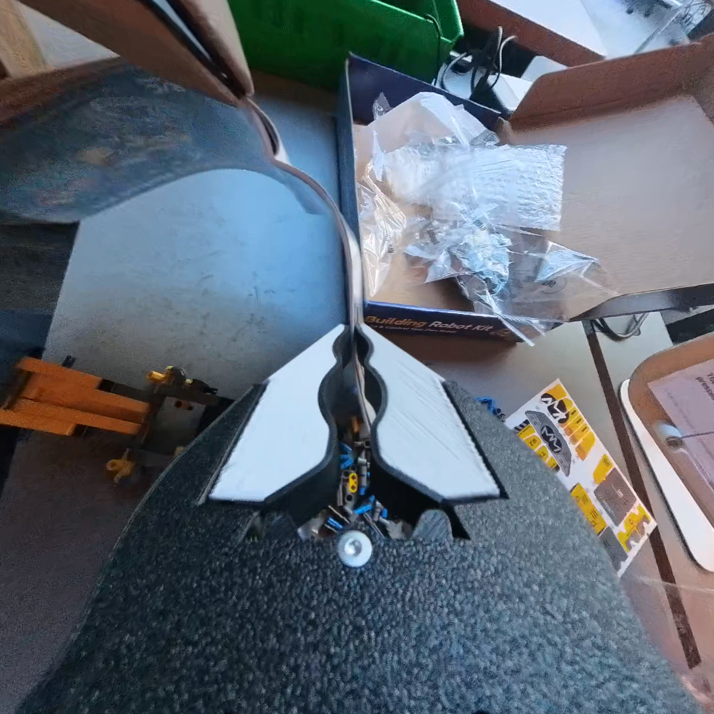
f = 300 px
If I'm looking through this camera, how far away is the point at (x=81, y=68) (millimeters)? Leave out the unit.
99
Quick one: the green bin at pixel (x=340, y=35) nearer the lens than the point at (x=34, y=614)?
No.
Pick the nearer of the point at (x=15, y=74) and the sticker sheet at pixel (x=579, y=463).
sticker sheet at pixel (x=579, y=463)
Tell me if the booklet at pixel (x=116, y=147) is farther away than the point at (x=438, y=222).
No.
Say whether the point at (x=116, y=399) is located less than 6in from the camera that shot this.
No.
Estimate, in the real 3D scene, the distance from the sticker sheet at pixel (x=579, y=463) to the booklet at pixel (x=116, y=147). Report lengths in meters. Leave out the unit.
0.467
